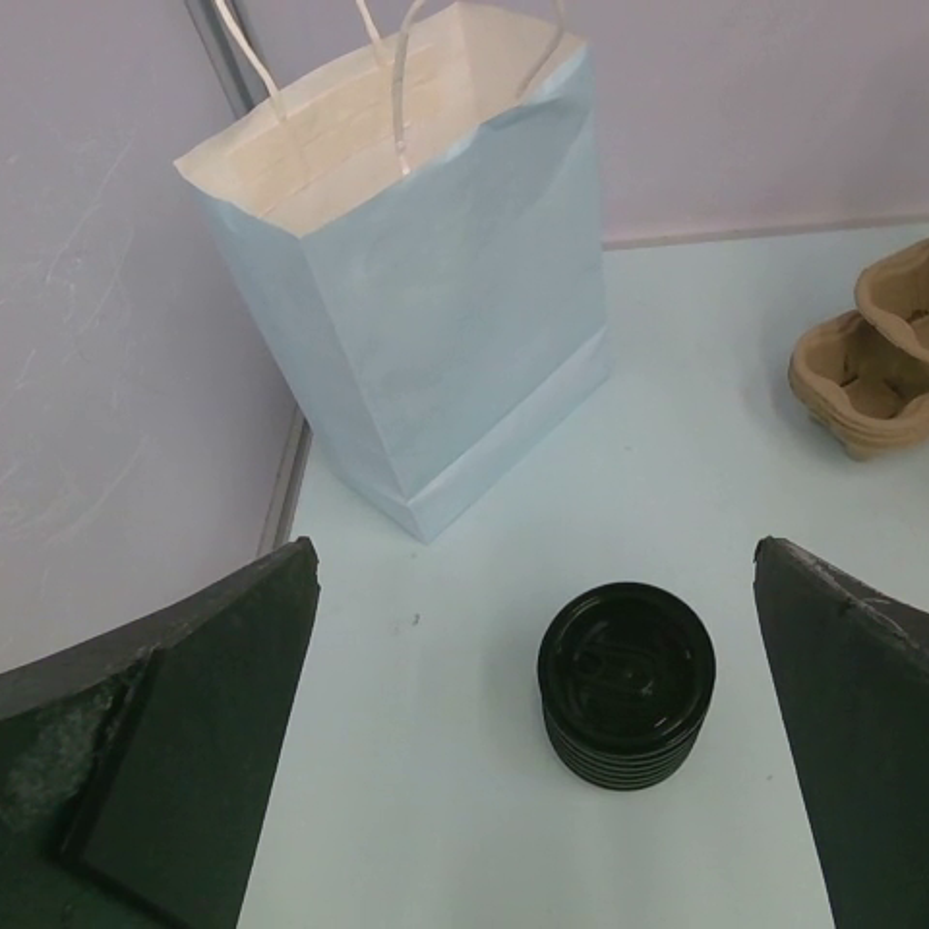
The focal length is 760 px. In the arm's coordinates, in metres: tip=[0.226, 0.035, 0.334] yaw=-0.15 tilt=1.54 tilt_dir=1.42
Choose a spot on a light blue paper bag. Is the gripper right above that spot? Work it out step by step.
Light blue paper bag: at (415, 256)
Where the gripper would land: (616, 872)
Gap right in the picture ~ -0.073 m
Gap up in the picture ~ 0.244 m
Picture right, in the arm's axes = (cos(yaw), sin(yaw)) = (cos(-0.15), sin(-0.15)) = (0.989, -0.149)
Picture up, in the arm's axes = (-sin(yaw), cos(yaw)) = (0.149, 0.989)
Move = gap right * picture right + gap up * picture up = -0.073 * (0.989, -0.149) + 0.244 * (0.149, 0.989) = (-0.036, 0.252) m
Target = tip + move = (0.226, 0.035) + (-0.036, 0.252) = (0.190, 0.287) m
Length of the move = sqrt((-0.036)**2 + 0.252**2) = 0.255 m
Lined up (within 0.02 m)? 0.255 >= 0.02, so no
